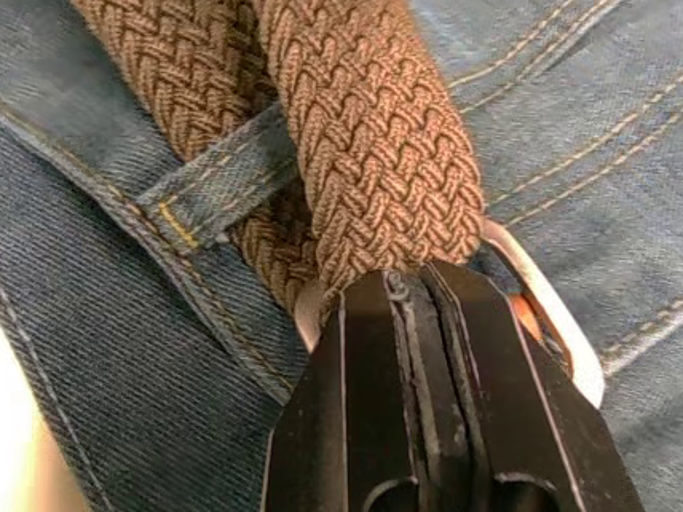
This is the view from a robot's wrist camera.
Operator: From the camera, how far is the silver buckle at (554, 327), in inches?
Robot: I'd say 4.3 in.
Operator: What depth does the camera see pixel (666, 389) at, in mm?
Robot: Approximately 115 mm.
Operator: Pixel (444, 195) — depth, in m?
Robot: I'd estimate 0.101 m.
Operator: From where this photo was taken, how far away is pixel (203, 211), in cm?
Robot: Around 11.4 cm.
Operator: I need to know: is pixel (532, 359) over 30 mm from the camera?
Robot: yes
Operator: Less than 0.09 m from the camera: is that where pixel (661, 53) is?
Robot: no
